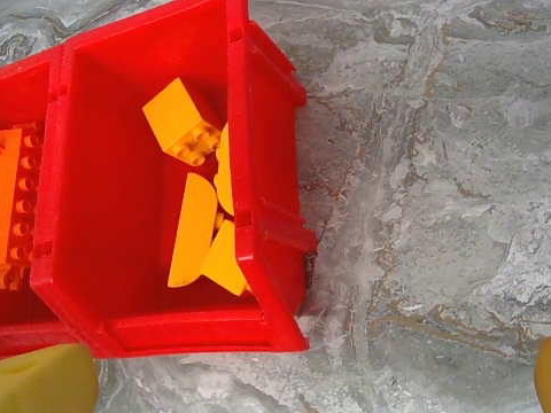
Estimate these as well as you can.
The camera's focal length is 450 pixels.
Quick one: pixel (118, 301) or the red tray seen at (270, 181), which is farther out from the camera? Answer in JSON.
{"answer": "pixel (118, 301)"}
Taking depth into account, what's the distance between pixel (137, 359) and the red tray seen at (270, 181) in centimetres? Answer in JSON.
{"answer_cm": 15.7}
How far does the camera sit from pixel (287, 77) in centimetres? Answer in JSON.
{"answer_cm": 24.3}
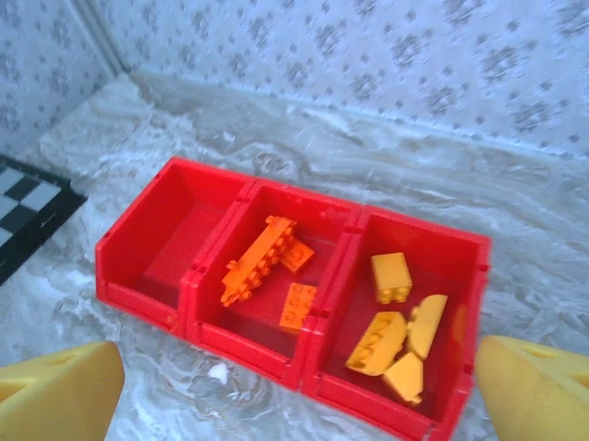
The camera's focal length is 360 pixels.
Quick one: pixel (234, 192) or the red tray seen at (244, 347), which is farther out from the camera? Answer in JSON.
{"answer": "pixel (234, 192)"}
Taking depth into account, what's the distance between the red tray seen at (244, 347) and pixel (234, 192) in centimetres? Answer in JSON.
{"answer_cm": 18.3}
How far does the camera sit from pixel (92, 62) in centimetres? Answer in JSON.
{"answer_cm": 73.1}
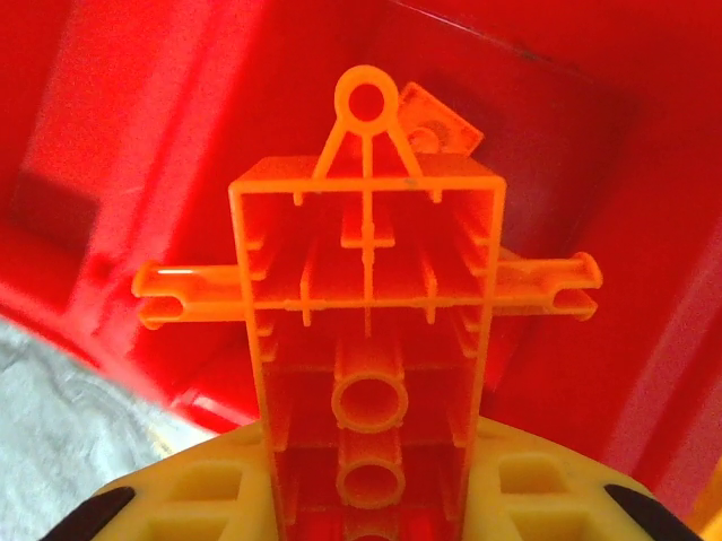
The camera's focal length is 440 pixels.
Quick one: the orange brick seen at (367, 340) or pixel (23, 264), which is farther out from the camera? Answer in JSON.
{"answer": "pixel (23, 264)"}
Taking depth into account, what's the distance between pixel (23, 264) and pixel (445, 90) in centimetres? Answer in JSON.
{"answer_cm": 17.1}
How far does the camera sit from pixel (299, 272) in centimetres? Answer in JSON.
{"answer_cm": 6.4}
